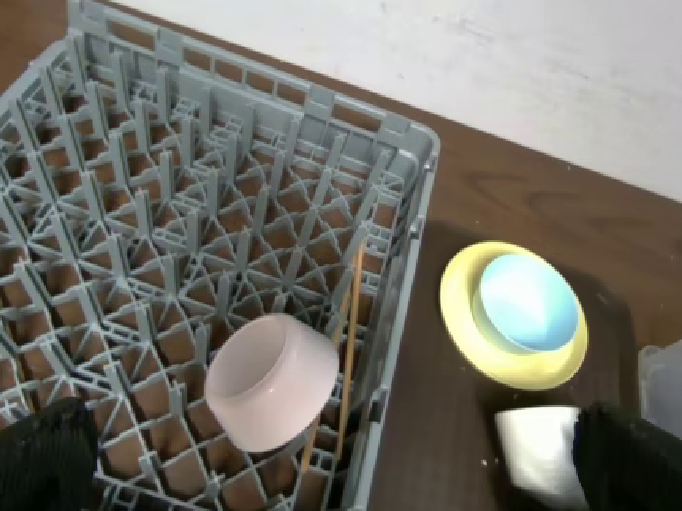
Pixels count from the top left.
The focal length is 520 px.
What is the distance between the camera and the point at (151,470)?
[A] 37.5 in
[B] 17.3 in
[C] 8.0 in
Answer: [B] 17.3 in
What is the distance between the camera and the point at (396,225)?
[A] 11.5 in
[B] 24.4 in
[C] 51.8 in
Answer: [B] 24.4 in
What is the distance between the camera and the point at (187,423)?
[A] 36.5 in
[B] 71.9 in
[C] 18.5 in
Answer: [C] 18.5 in
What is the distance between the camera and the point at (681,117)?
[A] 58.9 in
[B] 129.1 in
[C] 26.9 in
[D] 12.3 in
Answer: [C] 26.9 in
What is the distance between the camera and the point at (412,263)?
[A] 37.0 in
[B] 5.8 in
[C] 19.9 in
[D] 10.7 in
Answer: [C] 19.9 in
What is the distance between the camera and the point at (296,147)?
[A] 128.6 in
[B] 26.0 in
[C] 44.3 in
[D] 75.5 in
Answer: [B] 26.0 in
